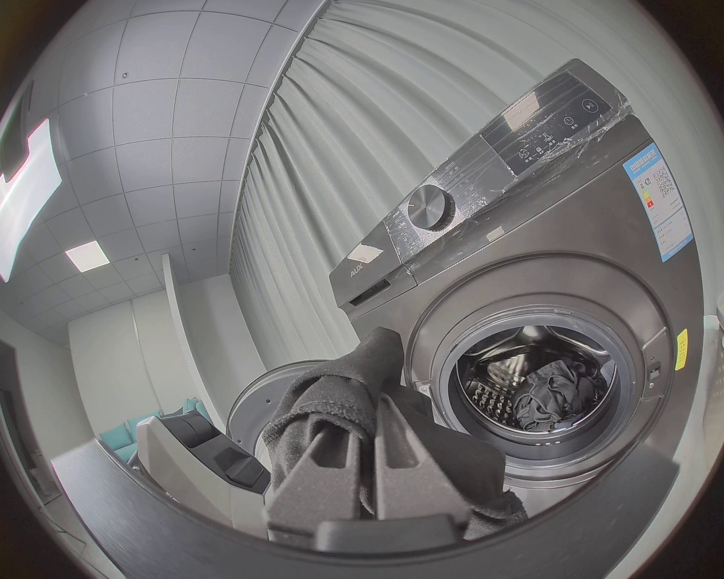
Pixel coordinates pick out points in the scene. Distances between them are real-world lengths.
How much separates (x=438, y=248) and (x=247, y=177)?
2.77 meters

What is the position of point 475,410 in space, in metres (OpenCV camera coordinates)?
(0.246, 0.267, 0.350)

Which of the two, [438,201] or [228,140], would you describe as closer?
[438,201]

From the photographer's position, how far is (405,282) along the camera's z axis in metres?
0.31

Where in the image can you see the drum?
(550,397)

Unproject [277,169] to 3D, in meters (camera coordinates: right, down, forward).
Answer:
(-0.765, -1.062, 1.494)

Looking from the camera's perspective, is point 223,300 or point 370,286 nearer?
point 370,286

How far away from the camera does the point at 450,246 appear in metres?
0.24

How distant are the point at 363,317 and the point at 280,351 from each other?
2.47 metres

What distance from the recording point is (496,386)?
495mm

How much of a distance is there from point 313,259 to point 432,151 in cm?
100.8

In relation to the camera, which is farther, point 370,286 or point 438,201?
point 370,286

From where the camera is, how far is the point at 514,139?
0.491ft

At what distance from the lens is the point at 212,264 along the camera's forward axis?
3272mm

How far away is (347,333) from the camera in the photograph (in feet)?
4.36

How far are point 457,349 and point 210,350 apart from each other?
13.699 feet

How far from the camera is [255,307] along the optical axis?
111.64 inches

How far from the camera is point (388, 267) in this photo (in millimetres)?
319
